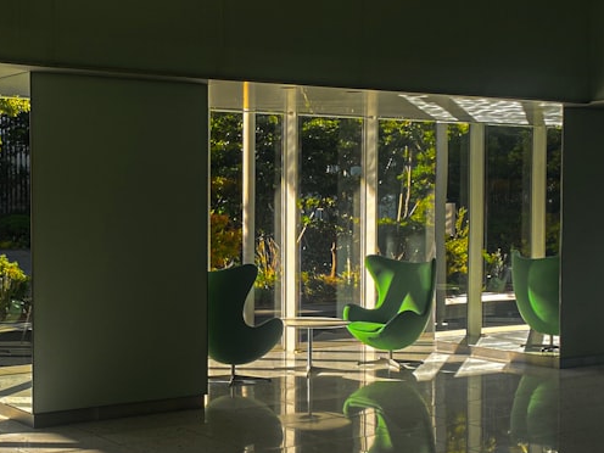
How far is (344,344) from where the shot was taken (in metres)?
12.4

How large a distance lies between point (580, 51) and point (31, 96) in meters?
5.60

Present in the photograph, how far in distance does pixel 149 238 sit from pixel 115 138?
82cm

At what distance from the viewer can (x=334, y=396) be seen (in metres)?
9.30

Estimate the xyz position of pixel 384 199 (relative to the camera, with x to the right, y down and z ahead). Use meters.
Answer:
(0.96, -0.32, 12.44)

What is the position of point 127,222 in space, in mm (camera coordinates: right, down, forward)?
(-1343, -33, 8188)

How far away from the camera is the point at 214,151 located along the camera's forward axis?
11.7 m

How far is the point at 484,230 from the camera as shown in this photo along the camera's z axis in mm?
12210

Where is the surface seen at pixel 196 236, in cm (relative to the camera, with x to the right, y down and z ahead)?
(-85, 8, 856)

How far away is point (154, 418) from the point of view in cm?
829

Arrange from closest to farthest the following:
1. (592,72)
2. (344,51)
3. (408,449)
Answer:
(408,449)
(344,51)
(592,72)

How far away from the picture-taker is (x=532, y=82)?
10.3m

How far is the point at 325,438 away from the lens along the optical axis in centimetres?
755

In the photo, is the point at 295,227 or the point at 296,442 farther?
the point at 295,227

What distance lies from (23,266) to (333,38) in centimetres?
316

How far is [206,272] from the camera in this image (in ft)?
28.4

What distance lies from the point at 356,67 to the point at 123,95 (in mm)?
2116

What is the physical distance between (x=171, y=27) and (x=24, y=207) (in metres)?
1.74

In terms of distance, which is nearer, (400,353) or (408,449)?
(408,449)

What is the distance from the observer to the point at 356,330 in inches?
430

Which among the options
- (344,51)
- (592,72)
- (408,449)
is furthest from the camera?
(592,72)

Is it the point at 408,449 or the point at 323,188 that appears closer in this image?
the point at 408,449

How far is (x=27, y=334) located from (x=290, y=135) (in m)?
4.86
